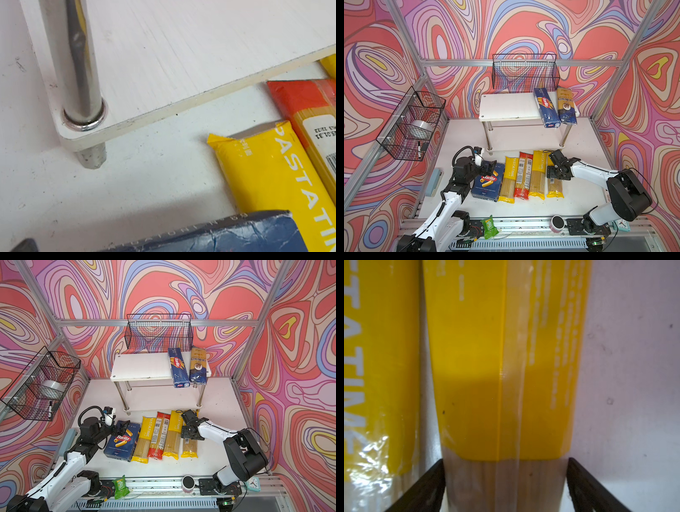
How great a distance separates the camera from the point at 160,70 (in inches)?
9.51

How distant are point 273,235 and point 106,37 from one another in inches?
7.44

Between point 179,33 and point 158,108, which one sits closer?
point 158,108

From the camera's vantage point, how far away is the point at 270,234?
18.4 cm

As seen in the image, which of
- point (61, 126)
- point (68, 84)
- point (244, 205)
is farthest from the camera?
point (244, 205)

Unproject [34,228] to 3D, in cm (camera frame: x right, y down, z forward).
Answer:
(-9.7, 6.9, 23.9)

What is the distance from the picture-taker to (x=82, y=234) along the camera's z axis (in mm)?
239

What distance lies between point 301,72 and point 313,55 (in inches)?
2.94

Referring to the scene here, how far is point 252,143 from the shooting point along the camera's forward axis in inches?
10.31

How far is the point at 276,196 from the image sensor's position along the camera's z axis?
236 mm

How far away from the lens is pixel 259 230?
18.4 centimetres

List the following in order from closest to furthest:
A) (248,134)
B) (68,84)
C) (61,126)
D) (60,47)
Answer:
1. (60,47)
2. (68,84)
3. (61,126)
4. (248,134)

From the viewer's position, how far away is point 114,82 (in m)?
0.232

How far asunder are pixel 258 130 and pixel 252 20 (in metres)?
0.105

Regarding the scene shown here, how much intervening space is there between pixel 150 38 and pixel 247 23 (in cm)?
10.1

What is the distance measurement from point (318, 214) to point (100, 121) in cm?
17.8

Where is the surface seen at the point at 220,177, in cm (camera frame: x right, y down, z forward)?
(4.8, 4.2, 27.2)

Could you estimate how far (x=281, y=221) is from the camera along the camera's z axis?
0.615 ft

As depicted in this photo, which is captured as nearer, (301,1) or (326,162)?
(326,162)

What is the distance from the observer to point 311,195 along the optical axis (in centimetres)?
24.2

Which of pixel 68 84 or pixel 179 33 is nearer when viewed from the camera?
pixel 68 84

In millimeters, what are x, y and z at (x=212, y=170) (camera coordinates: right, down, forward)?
(41, 36, 275)

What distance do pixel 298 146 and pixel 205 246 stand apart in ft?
0.468
